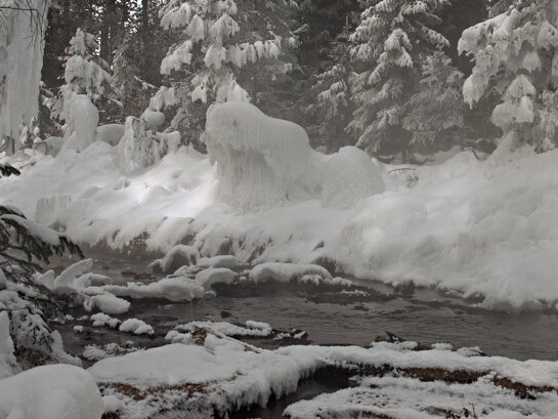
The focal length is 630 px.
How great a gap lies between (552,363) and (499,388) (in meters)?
0.90

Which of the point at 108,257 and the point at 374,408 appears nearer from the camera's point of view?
the point at 374,408

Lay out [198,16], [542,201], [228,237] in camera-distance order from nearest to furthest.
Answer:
[542,201] → [228,237] → [198,16]

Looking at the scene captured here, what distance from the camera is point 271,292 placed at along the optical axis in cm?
1191

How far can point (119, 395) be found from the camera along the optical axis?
210 inches

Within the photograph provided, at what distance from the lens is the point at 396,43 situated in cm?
1848

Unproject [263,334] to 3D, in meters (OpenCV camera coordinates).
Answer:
(-0.21, 1.67, 8.53)

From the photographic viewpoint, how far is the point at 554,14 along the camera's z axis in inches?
594

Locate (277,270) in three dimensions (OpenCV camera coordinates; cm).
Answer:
(-3, 123, 1284)

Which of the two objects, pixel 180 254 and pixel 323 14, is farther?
pixel 323 14

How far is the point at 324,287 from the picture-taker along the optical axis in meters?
12.2

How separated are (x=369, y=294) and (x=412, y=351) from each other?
4.50m

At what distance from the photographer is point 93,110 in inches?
900

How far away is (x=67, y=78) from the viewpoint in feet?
78.2

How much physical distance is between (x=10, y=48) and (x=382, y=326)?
17.0 m

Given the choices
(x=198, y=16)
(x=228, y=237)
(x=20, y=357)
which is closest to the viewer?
(x=20, y=357)

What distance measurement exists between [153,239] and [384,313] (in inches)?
313

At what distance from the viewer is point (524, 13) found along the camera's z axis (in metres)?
14.9

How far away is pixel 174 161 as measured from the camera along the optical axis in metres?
20.4

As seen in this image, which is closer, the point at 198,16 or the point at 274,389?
the point at 274,389

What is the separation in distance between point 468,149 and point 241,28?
801 cm

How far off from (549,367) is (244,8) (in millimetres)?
16512

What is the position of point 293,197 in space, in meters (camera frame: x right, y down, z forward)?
(0.36, -0.33, 16.55)
